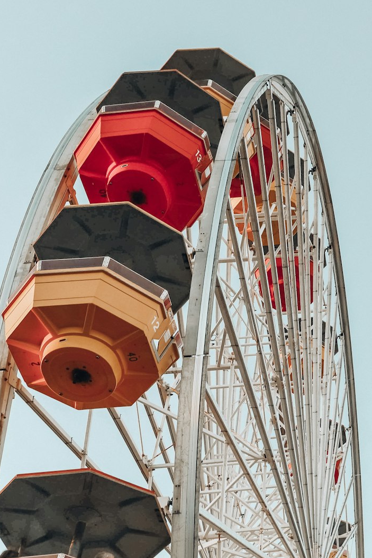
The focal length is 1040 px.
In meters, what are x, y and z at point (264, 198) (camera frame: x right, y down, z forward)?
(1.10, -1.12, 14.52)

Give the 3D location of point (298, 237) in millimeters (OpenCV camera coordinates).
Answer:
(1865, -682, 17307)

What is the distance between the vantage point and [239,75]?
18217 millimetres

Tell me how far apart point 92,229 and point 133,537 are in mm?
3702

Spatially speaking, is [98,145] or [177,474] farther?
[98,145]

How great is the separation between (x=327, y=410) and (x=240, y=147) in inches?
257

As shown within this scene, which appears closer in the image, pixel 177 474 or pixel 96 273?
pixel 177 474

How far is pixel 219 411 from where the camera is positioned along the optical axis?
11513 mm

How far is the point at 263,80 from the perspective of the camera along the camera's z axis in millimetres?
15488

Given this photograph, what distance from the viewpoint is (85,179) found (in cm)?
1471

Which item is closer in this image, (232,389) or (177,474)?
(177,474)

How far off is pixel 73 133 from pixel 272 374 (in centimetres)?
628

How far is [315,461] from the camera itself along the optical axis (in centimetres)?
1654

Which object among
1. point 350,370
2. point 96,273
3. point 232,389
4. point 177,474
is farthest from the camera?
point 350,370

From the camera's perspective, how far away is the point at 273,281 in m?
15.1

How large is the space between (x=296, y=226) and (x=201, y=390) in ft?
34.8

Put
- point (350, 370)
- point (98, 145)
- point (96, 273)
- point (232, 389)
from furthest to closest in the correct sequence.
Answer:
point (350, 370) > point (232, 389) > point (98, 145) > point (96, 273)

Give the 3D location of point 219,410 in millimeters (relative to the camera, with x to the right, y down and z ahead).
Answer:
(370, 1459, 11615)

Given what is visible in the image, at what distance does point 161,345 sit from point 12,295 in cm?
189

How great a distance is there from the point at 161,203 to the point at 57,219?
6.73ft

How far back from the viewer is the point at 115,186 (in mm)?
14400

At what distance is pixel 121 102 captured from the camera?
15598mm

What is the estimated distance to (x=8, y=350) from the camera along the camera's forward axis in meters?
12.2
